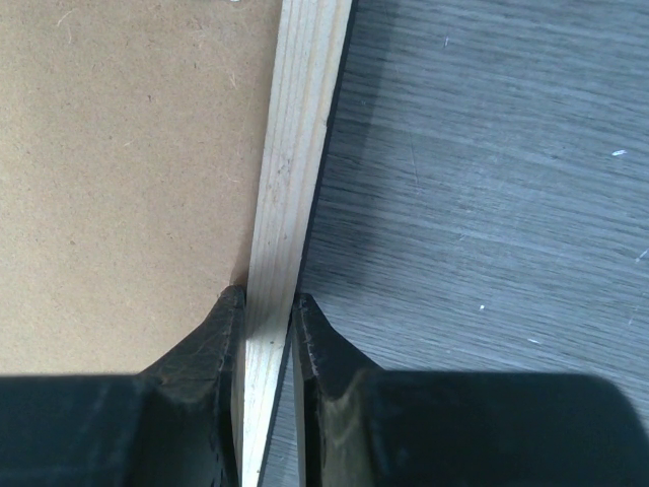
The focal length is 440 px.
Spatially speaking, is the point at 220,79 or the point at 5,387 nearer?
the point at 5,387

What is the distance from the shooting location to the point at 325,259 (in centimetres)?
14.7

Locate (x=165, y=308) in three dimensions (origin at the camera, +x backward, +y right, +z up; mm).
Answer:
(-157, -59, -24)

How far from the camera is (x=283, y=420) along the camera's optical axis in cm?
18.4

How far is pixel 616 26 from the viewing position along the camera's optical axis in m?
0.11

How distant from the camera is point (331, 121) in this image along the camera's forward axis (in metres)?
0.12

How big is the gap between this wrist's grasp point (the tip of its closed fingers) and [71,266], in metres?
0.08

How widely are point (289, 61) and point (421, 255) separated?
0.231 ft

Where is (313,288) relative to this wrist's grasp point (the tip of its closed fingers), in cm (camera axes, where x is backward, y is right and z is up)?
(-0.5, 1.4, 0.4)

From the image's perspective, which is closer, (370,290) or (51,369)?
(370,290)

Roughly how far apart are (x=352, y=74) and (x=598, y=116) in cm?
6.3

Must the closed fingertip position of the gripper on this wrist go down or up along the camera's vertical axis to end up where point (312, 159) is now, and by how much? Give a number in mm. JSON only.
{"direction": "up", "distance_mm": 42}

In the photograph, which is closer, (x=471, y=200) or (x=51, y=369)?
(x=471, y=200)

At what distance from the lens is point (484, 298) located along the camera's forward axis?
0.480 feet

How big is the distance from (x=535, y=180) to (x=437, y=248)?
33 mm

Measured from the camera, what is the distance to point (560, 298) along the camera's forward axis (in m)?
0.14

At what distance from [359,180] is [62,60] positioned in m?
0.09

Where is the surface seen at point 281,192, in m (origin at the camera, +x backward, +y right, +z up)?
(-0.124, -0.012, 0.014)

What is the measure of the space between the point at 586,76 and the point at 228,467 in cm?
11.9

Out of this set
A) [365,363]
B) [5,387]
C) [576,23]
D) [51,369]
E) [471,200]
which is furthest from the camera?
[51,369]

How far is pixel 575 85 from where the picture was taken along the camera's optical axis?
0.374 feet

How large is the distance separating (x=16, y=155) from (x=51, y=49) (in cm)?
4.0

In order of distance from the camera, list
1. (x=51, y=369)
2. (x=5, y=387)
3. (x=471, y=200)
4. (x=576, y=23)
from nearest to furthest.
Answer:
1. (x=5, y=387)
2. (x=576, y=23)
3. (x=471, y=200)
4. (x=51, y=369)

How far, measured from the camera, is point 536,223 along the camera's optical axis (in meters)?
0.13

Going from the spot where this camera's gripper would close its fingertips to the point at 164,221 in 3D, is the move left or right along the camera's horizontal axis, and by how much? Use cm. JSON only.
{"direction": "left", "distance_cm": 3.4}

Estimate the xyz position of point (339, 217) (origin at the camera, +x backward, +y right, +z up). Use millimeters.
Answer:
(-139, 4, 8)

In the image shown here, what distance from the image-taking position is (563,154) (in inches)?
4.82
